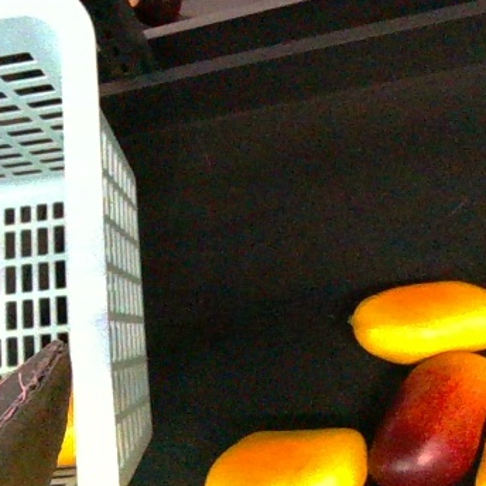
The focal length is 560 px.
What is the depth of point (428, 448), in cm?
36.9
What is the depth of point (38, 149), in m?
0.41
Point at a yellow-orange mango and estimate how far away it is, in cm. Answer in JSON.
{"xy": [410, 324], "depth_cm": 42.7}
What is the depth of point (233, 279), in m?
0.53
